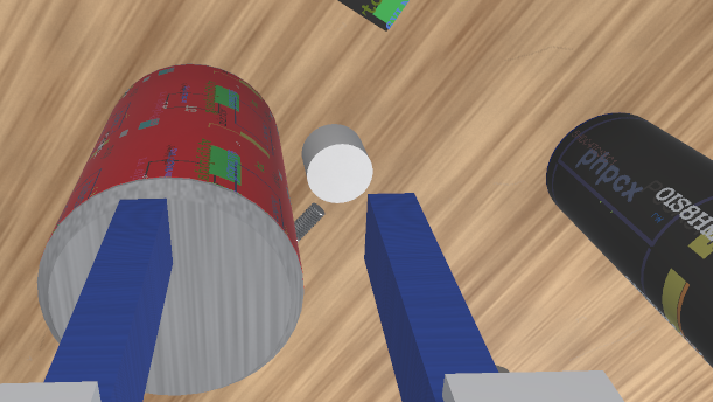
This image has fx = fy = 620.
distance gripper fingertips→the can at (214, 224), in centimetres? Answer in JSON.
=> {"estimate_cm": 3.3}
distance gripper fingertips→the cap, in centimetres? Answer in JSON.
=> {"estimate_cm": 12.7}
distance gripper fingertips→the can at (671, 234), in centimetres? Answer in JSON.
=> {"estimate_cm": 15.3}
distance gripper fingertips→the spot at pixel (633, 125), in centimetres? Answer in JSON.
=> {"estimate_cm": 19.9}
